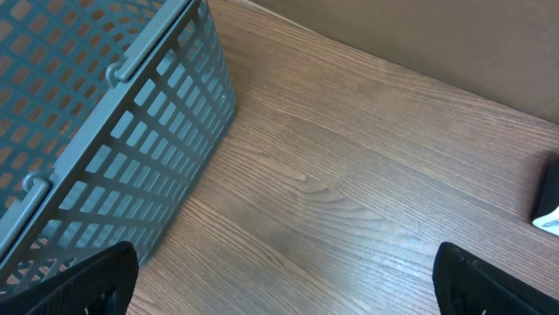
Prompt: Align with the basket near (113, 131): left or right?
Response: Left

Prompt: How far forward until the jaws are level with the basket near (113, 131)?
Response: About 16 cm

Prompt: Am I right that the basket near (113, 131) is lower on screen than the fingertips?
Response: No

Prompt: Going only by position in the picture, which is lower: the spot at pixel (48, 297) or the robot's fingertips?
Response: The spot at pixel (48, 297)

